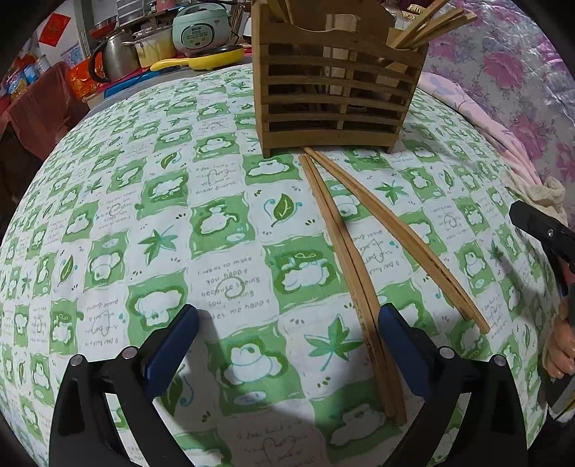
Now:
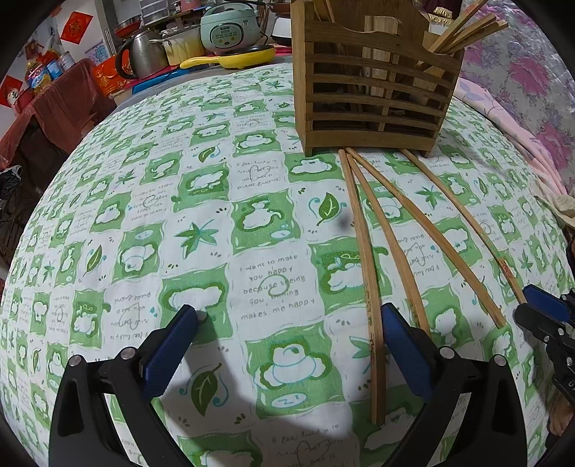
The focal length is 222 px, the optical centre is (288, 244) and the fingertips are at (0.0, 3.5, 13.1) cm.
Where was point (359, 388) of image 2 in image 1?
[318, 385]
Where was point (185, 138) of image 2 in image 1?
[149, 144]
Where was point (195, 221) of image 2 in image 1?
[156, 228]
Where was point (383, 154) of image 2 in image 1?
[343, 152]
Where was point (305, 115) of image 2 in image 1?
[261, 117]
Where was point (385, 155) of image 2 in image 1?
[345, 153]
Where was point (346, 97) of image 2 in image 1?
[304, 97]
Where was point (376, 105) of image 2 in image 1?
[334, 104]
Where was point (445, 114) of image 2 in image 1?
[407, 109]
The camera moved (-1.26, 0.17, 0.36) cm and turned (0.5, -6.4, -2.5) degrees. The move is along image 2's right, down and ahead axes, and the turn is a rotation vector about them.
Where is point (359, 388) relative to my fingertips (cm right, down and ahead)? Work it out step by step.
Match in image 1: (318, 385)
Lens distortion: too large to triangulate
Estimated depth ≈ 8.9 cm
Right of the camera ≈ 3.5 cm
Down from the camera ≈ 7.1 cm
From the fingertips = (right, down, depth) - fingertips = (3.5, 7.1, 8.9) - (0.0, 3.5, 13.1) = (3.5, 3.6, -4.2) cm
Between the fingers? no
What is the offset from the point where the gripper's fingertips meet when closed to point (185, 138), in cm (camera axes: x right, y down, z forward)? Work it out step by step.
Match in image 1: (149, 144)
Lens distortion: too large to triangulate
Estimated depth ≈ 20.7 cm
Right of the camera ≈ -11.5 cm
Down from the camera ≈ -11.9 cm
From the fingertips = (right, down, depth) - fingertips = (-11.5, -11.9, 20.7) - (0.0, 3.5, 13.1) = (-11.5, -15.4, 7.6) cm
Between the fingers? no
